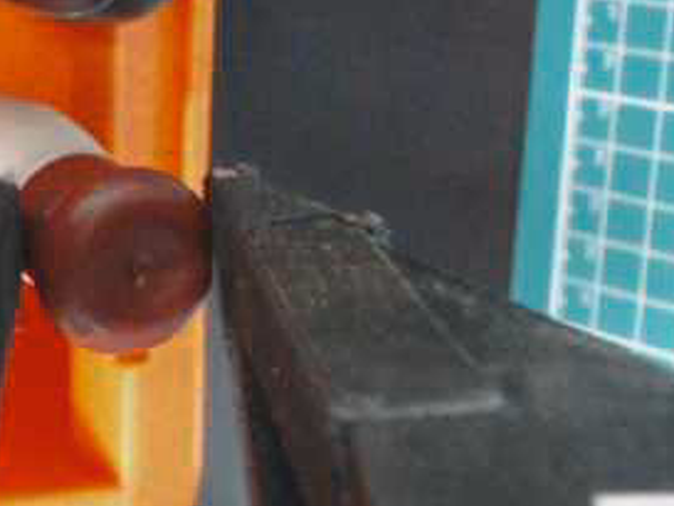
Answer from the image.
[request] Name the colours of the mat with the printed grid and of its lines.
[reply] Teal with white lines
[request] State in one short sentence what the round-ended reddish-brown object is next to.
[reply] It is next to the dark gripper finger.
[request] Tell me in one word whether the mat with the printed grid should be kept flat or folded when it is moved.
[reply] Flat
[request] Distance to the spot at (428, 13) exceeds distance to the spot at (119, 53) by how much? Roughly is fine.
[reply] About 6 in.
